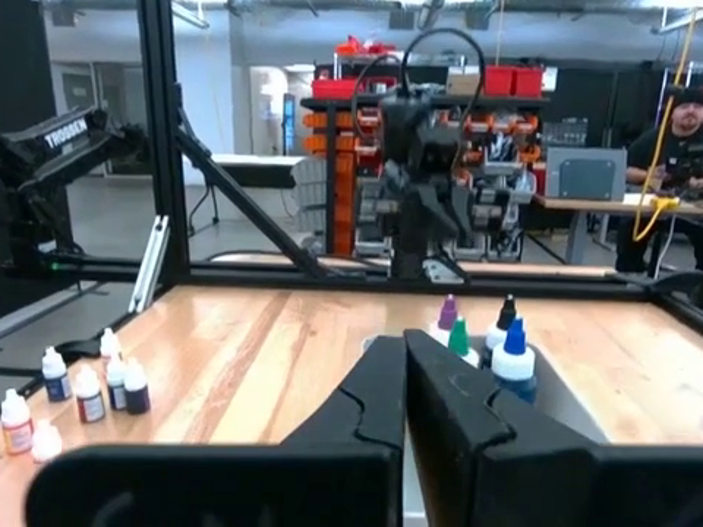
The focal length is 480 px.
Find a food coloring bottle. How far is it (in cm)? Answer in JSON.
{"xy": [13, 409], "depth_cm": 35.1}
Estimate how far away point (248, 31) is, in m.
4.354
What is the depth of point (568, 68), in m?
3.680
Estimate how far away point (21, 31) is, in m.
2.531
